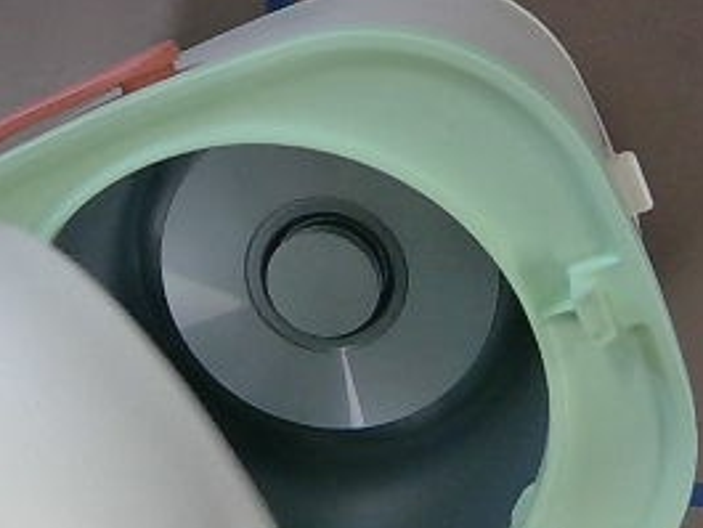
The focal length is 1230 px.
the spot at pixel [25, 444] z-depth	0.216 metres
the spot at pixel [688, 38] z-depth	0.404 metres
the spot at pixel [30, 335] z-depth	0.226 metres
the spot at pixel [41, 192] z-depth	0.291 metres
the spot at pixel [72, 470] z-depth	0.215 metres
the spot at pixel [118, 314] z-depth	0.239 metres
